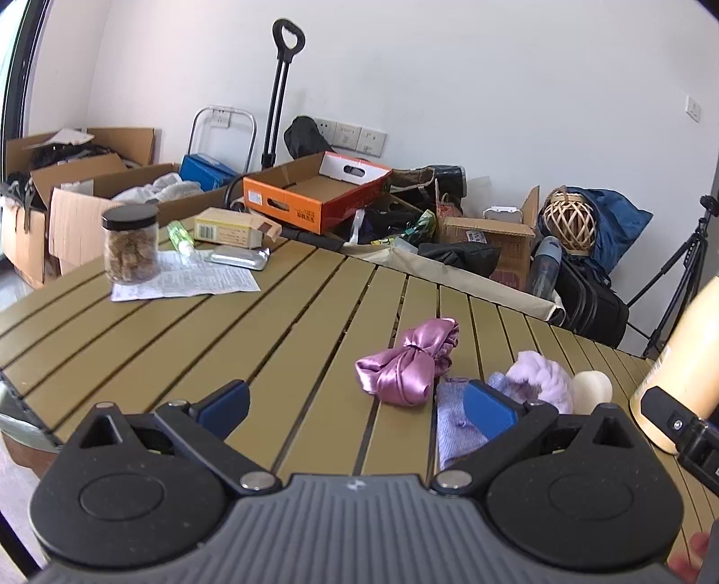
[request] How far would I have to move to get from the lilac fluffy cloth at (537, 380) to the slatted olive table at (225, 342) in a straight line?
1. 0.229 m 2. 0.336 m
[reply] 2
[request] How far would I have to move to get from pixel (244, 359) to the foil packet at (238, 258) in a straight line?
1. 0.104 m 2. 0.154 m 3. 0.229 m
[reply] 3
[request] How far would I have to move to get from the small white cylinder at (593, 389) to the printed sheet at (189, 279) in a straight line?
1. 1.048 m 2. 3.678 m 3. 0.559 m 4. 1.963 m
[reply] 3
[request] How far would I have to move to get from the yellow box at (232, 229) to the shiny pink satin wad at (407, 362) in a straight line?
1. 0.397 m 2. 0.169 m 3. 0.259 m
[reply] 1
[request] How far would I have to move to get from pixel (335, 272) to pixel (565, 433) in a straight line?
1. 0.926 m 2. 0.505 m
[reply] 2
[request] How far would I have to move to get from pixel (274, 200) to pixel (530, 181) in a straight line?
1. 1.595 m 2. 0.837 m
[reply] 2
